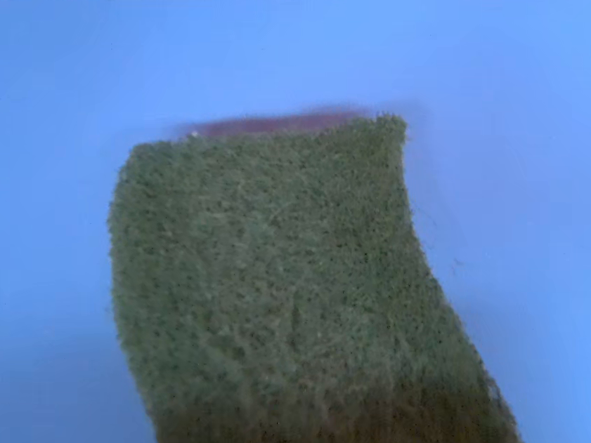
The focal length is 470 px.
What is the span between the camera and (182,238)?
111mm

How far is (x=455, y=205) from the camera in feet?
0.436

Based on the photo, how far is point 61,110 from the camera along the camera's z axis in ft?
0.509

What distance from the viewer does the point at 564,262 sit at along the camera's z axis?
0.123 meters

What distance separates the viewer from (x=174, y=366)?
9.5 cm

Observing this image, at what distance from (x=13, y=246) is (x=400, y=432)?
0.350 feet

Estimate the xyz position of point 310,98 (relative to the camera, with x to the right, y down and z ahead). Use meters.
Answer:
(0.006, -0.035, 0.153)

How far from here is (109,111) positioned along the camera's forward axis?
0.154 m

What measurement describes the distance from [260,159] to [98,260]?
0.049 m

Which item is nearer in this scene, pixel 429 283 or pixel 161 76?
pixel 429 283

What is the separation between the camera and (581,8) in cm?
16.7

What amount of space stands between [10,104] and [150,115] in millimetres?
38

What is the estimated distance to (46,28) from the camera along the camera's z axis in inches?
6.70

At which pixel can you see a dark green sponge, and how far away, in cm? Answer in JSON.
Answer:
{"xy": [302, 317], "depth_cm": 10.1}

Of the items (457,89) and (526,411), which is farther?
(457,89)

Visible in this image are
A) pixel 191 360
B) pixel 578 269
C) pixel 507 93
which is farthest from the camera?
pixel 507 93

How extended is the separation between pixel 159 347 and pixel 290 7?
0.394ft

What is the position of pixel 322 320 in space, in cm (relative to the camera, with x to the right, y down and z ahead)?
(0.6, 2.0, 10.0)
